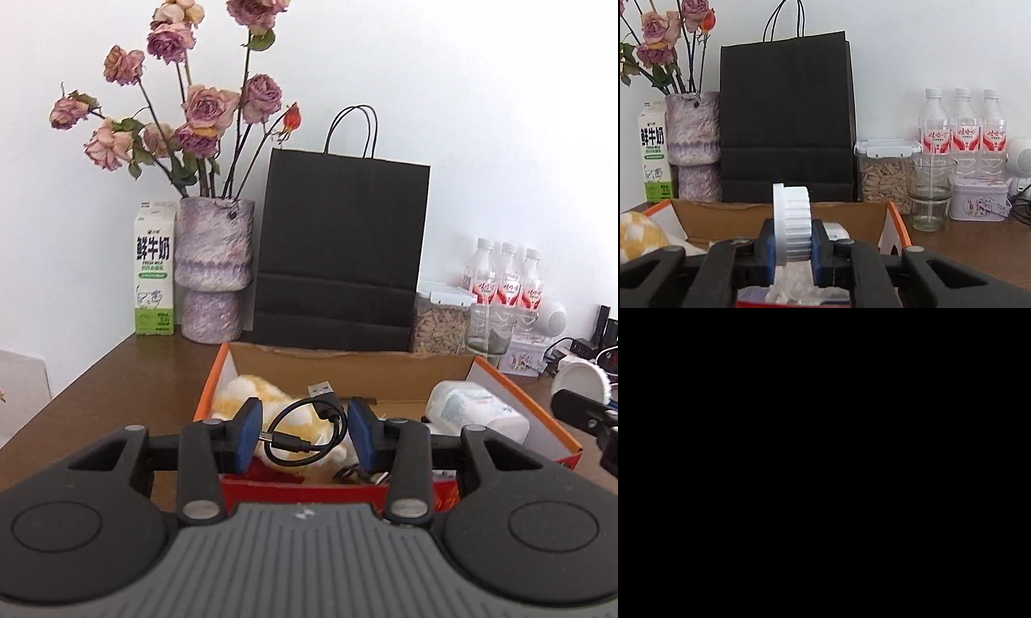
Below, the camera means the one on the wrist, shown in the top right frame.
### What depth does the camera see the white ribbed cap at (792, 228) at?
11 cm

